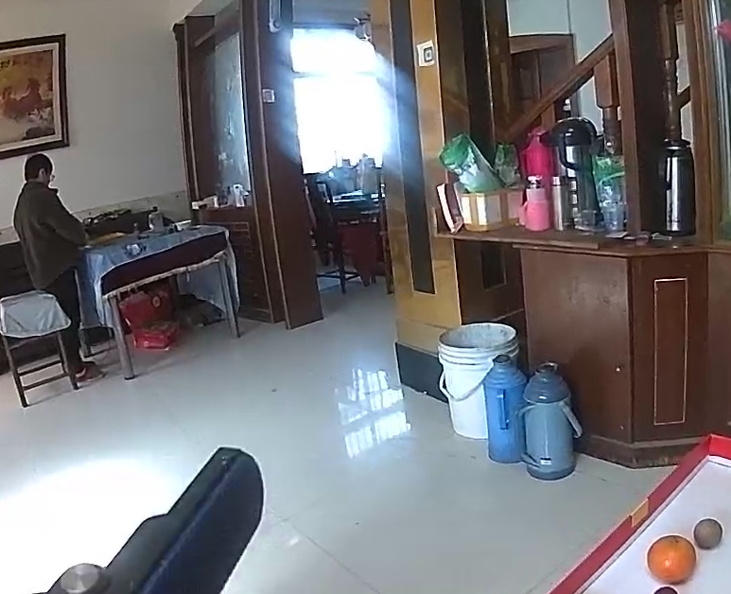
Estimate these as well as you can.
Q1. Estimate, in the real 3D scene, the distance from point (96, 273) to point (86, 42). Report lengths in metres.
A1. Around 2.447 metres.

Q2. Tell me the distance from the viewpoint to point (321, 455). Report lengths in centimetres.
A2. Looks like 215.7 centimetres.

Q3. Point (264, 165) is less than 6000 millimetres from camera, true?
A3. Yes.

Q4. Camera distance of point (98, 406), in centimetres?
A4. About 292.7 centimetres.

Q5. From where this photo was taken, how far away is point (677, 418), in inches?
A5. The camera is 63.3 inches from point (677, 418).

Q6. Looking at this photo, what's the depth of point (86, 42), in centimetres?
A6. 430.0 centimetres.

